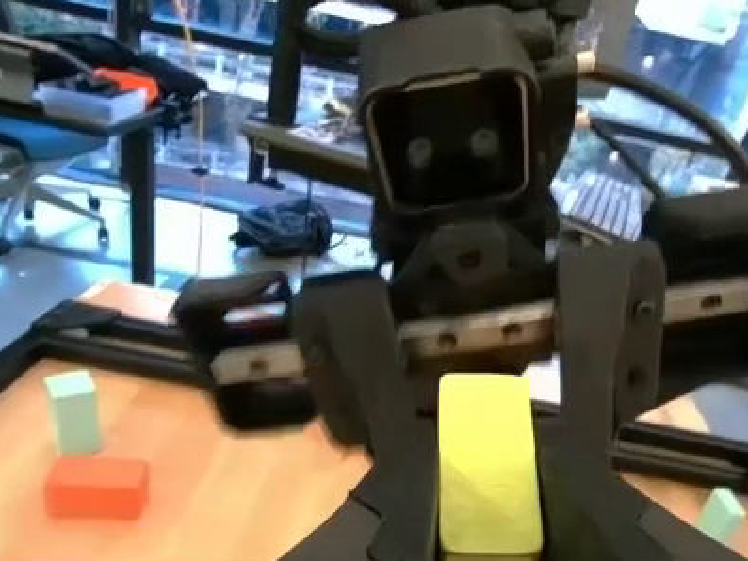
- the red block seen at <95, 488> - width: 4.2 cm.
